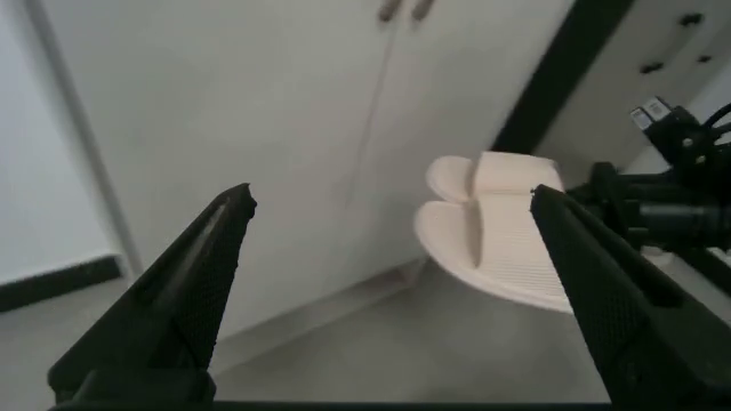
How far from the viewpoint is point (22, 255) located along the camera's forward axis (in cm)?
54.9

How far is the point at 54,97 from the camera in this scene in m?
0.226

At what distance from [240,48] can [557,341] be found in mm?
1027

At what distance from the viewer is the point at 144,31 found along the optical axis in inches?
9.23

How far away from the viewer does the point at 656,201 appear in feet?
0.805

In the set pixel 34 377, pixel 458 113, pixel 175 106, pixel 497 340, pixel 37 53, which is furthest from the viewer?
pixel 497 340

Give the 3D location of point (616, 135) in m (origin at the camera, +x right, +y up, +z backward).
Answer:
(0.650, 0.192, -0.931)

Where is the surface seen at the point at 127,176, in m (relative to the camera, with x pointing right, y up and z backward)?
(-0.178, 0.026, -0.281)

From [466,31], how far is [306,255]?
13.09 inches

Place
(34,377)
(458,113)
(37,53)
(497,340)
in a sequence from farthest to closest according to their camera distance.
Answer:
1. (497,340)
2. (34,377)
3. (458,113)
4. (37,53)

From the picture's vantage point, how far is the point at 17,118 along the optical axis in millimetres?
450

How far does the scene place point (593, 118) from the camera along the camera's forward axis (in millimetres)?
807

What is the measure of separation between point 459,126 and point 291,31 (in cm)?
30.3

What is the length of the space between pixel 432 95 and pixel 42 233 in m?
0.591

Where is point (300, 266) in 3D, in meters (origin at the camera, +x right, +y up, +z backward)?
(-0.080, -0.075, -0.498)

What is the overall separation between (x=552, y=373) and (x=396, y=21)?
906 millimetres

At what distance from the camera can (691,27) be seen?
0.721 meters

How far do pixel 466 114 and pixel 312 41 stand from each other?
0.280 m

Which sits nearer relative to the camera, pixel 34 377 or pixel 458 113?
pixel 458 113

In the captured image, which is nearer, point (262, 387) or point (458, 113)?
point (458, 113)

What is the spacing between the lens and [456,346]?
89.4 centimetres

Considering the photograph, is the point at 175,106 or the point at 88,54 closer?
the point at 88,54

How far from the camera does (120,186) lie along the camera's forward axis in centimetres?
28.3
